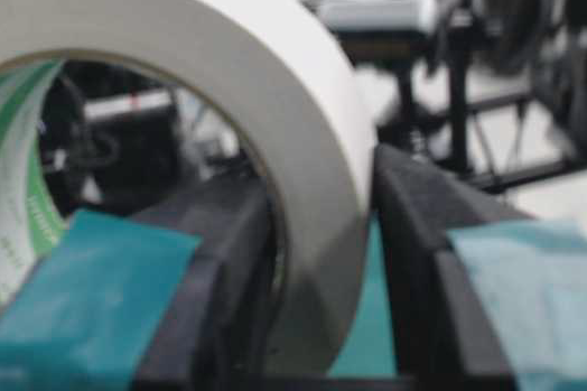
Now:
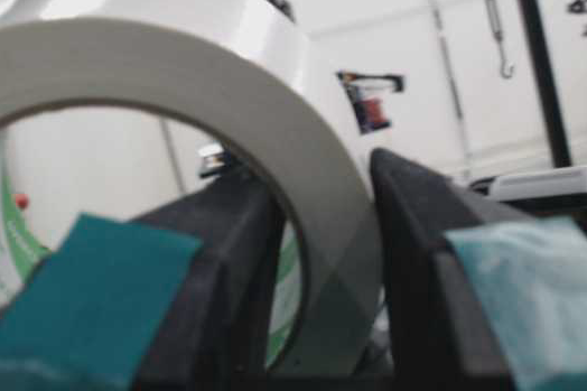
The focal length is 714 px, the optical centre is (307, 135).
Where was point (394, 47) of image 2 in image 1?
out of view
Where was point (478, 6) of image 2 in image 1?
out of view
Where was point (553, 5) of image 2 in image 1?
out of view
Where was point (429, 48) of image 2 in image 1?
out of view
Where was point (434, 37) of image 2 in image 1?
out of view
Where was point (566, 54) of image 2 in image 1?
out of view
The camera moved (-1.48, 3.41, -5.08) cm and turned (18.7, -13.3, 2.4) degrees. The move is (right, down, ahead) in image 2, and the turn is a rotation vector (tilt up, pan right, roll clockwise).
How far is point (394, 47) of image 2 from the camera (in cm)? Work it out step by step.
In image 1: out of view, so can't triangulate
Depth ≈ 198.3 cm
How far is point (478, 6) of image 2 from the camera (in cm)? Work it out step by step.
In image 1: out of view, so can't triangulate
Depth ≈ 194.6 cm
